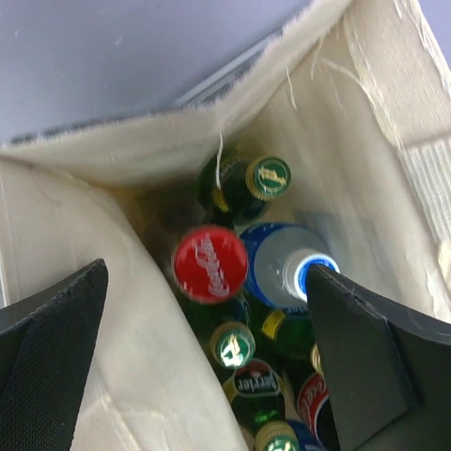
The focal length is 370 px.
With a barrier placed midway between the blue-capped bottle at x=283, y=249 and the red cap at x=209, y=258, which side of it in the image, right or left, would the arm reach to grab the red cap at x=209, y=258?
left

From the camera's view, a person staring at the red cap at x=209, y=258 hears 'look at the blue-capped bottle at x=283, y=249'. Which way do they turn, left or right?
right

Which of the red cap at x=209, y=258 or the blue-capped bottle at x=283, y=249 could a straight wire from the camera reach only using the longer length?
the blue-capped bottle

